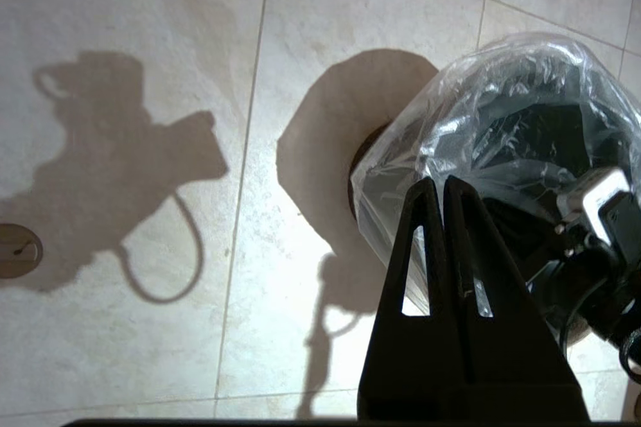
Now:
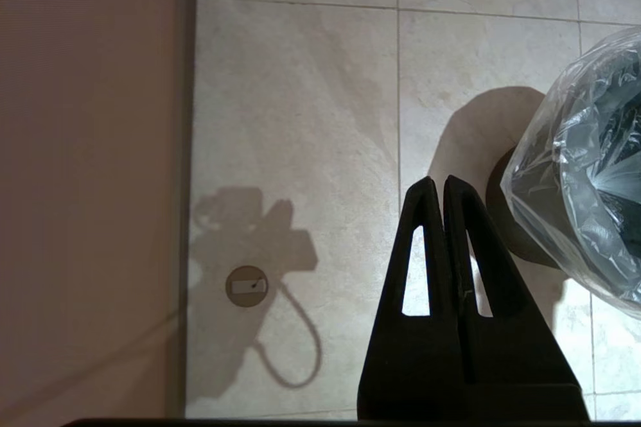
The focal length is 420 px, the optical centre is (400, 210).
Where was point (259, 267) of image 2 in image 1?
[28, 227]
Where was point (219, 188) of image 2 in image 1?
out of view
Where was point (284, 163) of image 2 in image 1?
[82, 92]
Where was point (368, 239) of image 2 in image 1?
[197, 207]
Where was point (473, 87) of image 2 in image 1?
[354, 43]
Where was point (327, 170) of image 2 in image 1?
[149, 112]
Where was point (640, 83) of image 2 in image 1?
[531, 98]
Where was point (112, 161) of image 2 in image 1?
out of view
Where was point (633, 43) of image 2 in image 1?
[535, 51]
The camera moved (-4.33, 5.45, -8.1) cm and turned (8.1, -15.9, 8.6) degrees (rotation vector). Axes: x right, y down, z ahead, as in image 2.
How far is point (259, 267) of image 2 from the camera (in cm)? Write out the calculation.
Same point in image 1: (28, 227)
Lens distortion: small
Without the rotation = (28, 227) rotated by (-8.1, 15.9, -8.6) degrees = (202, 319)
Shift in x = 202 - 259 = -57 px
Pixels from centre = 202 - 400 = -198 px
Depth = (focal length * move right - pixels from centre * move ahead) / shift = (420 * (-4.33) - (-198) * (-8.1)) / (-57) = (-1818.6 - 1603.8) / (-57) = -3422.4 / (-57) = 60.0 cm
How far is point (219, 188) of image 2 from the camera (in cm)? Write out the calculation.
Same point in image 1: out of view, so can't triangulate
Depth by eye ≈ 59.7 cm
